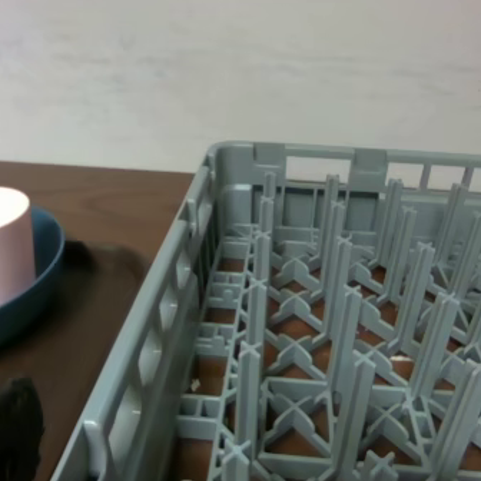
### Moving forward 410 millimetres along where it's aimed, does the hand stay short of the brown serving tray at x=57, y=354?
Nope.

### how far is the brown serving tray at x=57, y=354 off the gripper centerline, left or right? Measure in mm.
142 millimetres to the left.

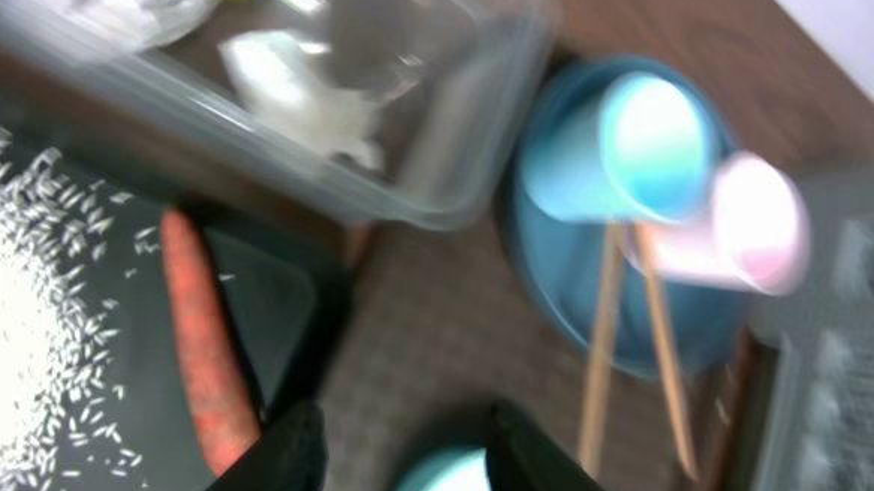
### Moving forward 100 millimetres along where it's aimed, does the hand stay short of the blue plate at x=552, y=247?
Yep.

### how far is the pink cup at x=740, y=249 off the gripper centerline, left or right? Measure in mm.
204 millimetres to the right.

